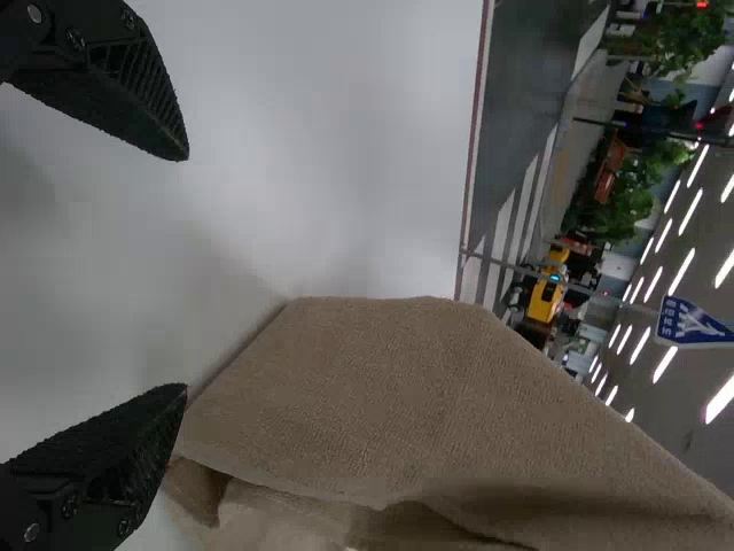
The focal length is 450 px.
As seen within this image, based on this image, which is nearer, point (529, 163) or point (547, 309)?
point (529, 163)

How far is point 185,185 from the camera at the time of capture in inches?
9.51

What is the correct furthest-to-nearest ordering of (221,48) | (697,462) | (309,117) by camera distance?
(697,462)
(309,117)
(221,48)

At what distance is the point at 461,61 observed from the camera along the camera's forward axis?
505 millimetres

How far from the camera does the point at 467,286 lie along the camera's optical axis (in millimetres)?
4574

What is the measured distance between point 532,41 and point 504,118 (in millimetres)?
693

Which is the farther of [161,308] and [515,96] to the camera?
[515,96]

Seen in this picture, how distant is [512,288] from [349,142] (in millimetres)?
7302

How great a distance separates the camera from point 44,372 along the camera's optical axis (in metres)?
0.208

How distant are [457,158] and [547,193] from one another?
22.430ft

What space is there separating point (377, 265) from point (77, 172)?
1.091 ft

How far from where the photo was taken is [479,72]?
292.6 cm

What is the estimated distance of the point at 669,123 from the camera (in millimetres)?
5718

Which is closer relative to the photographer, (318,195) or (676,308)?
(318,195)

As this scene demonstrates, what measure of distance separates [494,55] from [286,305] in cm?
322.7

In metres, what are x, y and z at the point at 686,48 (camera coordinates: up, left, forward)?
(3.606, -5.189, 7.227)

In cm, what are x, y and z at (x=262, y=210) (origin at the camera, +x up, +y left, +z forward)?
(4.1, 7.0, 30.4)

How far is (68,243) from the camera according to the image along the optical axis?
0.197m

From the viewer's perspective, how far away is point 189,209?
0.820ft

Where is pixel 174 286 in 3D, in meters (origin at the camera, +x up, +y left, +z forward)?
(-0.009, 0.110, 0.259)

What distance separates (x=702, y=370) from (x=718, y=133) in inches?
114.29

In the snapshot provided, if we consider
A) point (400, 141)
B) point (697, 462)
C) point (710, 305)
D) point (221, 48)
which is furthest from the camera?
point (710, 305)

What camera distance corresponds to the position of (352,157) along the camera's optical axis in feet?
1.240
